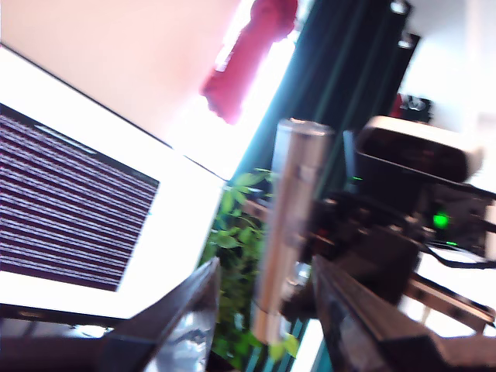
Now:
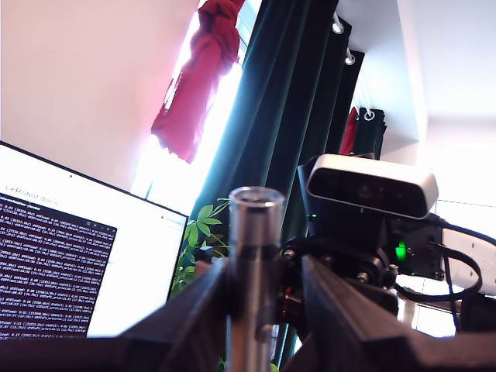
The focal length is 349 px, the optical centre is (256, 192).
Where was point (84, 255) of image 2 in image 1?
[128, 203]
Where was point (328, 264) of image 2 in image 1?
moved
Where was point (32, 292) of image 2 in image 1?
[78, 231]
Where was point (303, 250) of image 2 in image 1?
moved
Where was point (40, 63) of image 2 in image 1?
[103, 7]
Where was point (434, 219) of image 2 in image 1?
moved
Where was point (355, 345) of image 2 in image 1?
on the gripper
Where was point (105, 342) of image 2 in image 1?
on the gripper
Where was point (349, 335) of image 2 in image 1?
on the gripper
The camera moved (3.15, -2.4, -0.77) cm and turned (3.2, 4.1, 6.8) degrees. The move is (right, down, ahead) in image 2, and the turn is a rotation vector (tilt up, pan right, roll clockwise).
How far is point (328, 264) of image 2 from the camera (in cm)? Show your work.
Match in image 1: it moved, so can't triangulate
Estimated depth ≈ 22.7 cm
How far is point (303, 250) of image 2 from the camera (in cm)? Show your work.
Match in image 1: it moved, so can't triangulate
Estimated depth ≈ 23.8 cm
